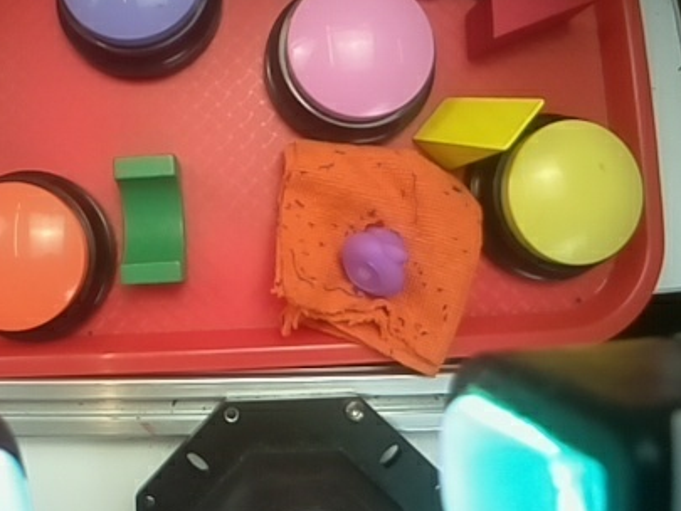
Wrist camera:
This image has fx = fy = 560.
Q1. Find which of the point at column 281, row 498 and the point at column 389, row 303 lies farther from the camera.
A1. point at column 389, row 303

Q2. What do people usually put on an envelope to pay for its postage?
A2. A stamp

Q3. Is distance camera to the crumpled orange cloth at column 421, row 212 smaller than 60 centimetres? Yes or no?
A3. yes

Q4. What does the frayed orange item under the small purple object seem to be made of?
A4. Woven fabric

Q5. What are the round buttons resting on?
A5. A red tray

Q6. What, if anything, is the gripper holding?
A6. The gripper isn't holding anything.

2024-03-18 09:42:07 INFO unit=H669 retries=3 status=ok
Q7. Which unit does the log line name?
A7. H669

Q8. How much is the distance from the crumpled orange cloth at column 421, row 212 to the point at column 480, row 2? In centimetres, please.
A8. 11.8

